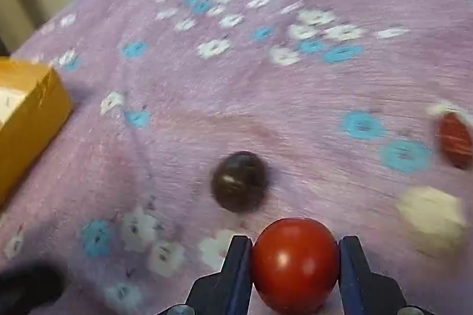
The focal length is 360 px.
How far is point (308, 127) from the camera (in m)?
0.190
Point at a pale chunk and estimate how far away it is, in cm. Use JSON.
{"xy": [433, 219], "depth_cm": 12.6}
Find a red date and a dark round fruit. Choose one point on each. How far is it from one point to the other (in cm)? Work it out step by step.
Red date: pixel (456, 137), depth ≈ 15.3 cm
Dark round fruit: pixel (238, 179), depth ≈ 15.2 cm
Gap in the image plane ≈ 9.9 cm
Depth gap = 15.3 − 15.2 = 0.1 cm
Distance = √(gap in the image plane² + depth gap²) = √(9.9² + 0.1²) = 9.9 cm
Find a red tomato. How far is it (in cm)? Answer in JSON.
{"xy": [294, 272], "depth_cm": 10.2}
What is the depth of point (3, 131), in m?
0.190
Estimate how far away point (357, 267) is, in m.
0.097
